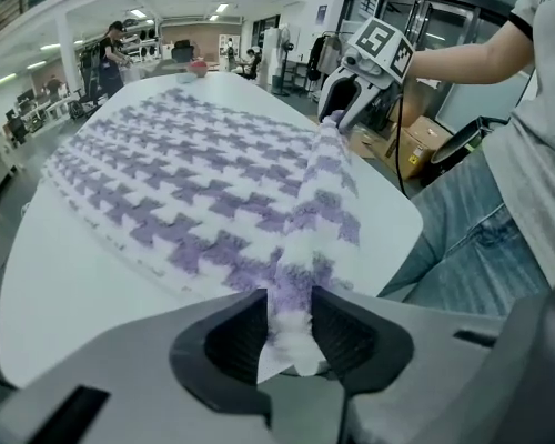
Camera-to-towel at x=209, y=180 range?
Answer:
I'd estimate 18.9 cm.
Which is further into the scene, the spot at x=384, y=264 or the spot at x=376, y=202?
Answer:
Looks like the spot at x=376, y=202.
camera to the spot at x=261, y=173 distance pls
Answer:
I'd estimate 21.1 cm.
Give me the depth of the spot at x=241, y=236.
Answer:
Estimated at 15.6 cm.
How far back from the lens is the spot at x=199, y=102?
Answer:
The camera is 33.4 cm from the spot at x=199, y=102.
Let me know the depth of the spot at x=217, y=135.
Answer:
Around 25.0 cm.
